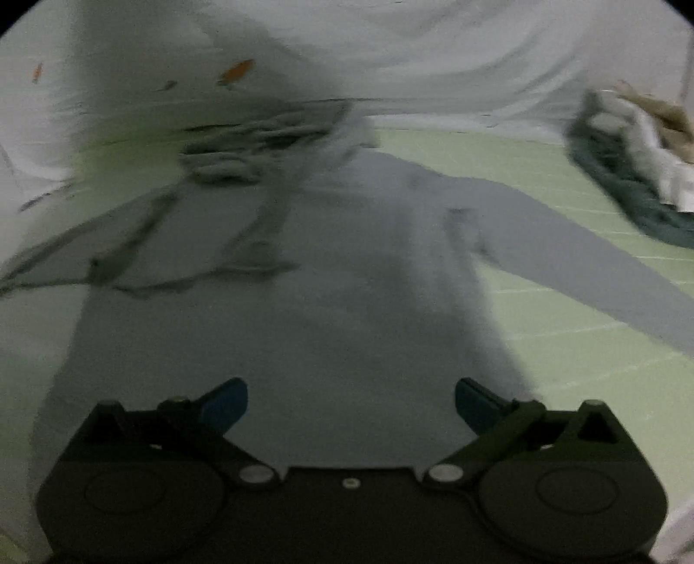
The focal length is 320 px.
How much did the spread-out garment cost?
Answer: Can't tell from the photo
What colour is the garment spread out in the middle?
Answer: Grey
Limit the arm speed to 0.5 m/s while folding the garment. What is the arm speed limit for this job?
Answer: The arm speed limit is 0.5 m/s.
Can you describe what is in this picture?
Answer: A long-sleeved garment lies spread on a pale green surface in front of a black gripper, with a pile of cloth at the right and a whitish backdrop behind.
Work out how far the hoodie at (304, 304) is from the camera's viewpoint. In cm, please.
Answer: 23.9
